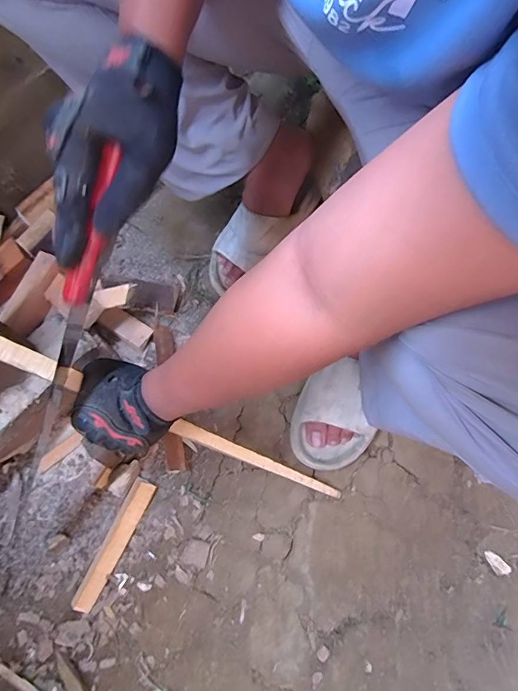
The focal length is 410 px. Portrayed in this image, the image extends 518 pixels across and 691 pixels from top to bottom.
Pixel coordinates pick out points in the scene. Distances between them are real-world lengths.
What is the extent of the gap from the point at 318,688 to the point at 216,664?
135mm

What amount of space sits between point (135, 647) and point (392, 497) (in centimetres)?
40.4

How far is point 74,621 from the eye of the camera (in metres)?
0.551

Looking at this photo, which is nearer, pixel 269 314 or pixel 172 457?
pixel 269 314

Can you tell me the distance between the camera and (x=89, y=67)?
1.537 ft

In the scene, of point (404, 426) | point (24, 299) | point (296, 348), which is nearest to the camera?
point (296, 348)

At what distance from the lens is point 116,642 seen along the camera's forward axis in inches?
21.45

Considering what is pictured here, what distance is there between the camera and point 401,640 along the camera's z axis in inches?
21.23

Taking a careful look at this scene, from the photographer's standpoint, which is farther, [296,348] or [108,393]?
[108,393]

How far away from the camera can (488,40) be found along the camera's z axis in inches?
6.90

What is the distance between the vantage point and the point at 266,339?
0.285 m

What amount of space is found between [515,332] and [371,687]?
0.554 m

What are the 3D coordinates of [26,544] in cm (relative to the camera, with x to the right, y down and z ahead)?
(-33.2, 28.4, 58.3)

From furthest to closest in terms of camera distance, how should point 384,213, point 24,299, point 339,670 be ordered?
point 24,299
point 339,670
point 384,213

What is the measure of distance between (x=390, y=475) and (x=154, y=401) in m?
0.383

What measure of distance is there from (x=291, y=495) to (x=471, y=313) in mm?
453

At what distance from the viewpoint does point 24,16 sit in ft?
1.351

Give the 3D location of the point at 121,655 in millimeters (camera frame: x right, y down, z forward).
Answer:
(-182, 410, 541)

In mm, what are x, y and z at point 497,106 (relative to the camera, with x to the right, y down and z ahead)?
(93, -93, 159)

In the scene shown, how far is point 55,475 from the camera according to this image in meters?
0.614

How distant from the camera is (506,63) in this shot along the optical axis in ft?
0.534

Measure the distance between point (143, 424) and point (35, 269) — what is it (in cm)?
34.3

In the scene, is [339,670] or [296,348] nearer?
[296,348]
